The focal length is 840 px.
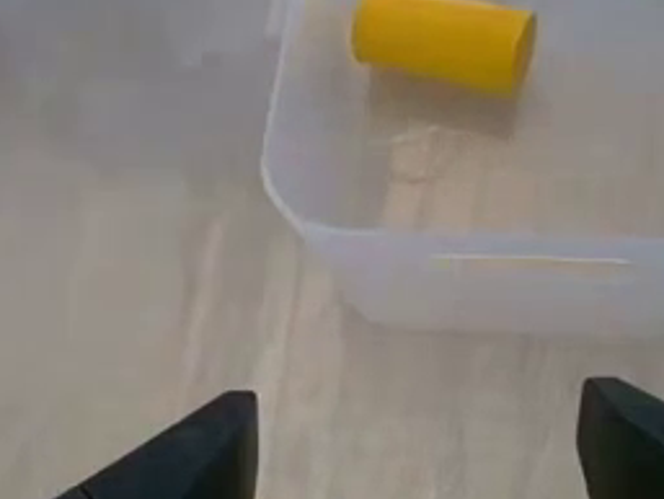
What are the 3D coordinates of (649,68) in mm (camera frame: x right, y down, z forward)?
(116, -66, 311)

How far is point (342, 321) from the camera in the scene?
28.4cm

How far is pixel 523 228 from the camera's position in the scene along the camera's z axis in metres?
0.289

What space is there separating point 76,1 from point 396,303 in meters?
0.215

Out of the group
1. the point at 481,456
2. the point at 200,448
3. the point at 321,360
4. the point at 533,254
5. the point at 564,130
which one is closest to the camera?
the point at 200,448

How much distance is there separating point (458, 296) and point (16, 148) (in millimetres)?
197

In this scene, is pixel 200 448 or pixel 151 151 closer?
pixel 200 448

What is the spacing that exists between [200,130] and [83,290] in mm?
77

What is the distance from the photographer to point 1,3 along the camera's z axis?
37.6 centimetres

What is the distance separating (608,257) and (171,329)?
0.152m

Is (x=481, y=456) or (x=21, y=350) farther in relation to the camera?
(x=21, y=350)

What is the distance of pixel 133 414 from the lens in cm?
27.9

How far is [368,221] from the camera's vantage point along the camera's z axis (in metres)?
0.298

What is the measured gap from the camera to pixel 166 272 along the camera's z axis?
0.302 metres

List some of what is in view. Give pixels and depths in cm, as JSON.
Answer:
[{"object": "yellow cylinder", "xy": [443, 32], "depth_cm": 29.5}]

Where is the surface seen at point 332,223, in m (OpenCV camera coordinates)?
(0.000, -0.009, 0.300)

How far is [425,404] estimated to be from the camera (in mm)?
266

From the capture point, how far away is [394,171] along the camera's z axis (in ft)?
1.005
